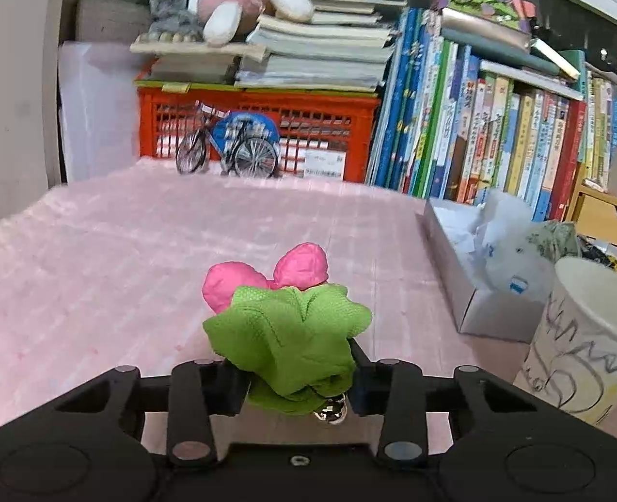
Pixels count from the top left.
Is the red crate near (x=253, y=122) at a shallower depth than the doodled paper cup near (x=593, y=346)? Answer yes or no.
no
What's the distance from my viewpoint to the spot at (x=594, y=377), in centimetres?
approximately 10.6 centimetres
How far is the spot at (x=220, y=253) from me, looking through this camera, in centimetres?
approximately 29.7 centimetres
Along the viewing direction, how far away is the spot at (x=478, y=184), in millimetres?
approximately 549 millimetres
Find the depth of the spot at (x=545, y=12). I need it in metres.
approximately 0.556 metres
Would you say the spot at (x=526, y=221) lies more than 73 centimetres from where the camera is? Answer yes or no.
no
